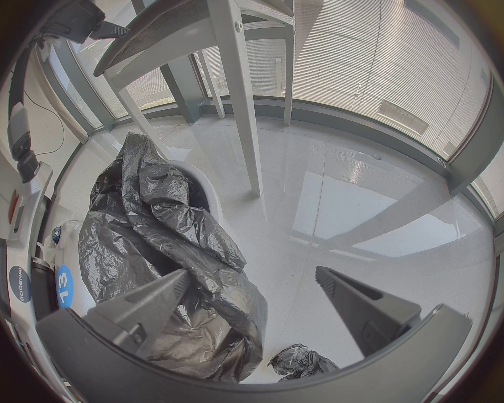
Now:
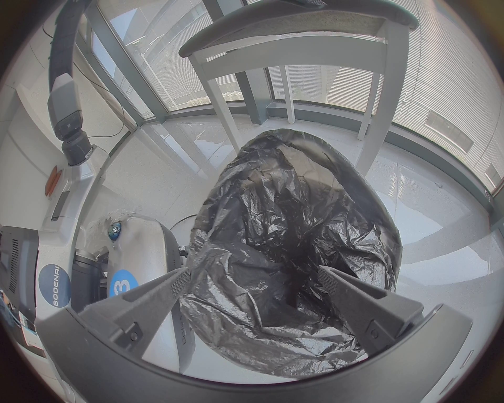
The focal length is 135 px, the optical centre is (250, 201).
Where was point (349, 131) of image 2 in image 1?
[275, 118]
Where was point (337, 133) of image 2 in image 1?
[264, 122]
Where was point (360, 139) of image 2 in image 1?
[287, 124]
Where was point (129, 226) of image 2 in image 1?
[66, 228]
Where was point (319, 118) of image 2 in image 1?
hidden
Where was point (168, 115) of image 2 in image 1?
[116, 122]
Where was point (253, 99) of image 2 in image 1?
[183, 100]
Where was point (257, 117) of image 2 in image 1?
[190, 117]
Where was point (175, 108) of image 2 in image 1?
[122, 115]
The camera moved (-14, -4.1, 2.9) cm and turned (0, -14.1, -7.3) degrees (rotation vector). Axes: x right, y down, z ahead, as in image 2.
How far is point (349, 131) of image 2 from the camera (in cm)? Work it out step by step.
Same point in image 1: (275, 118)
Lens distortion: too large to triangulate
Estimated depth ≈ 48.8 cm
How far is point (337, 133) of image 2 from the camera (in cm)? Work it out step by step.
Same point in image 1: (264, 122)
Lens distortion: too large to triangulate
Estimated depth ≈ 50.1 cm
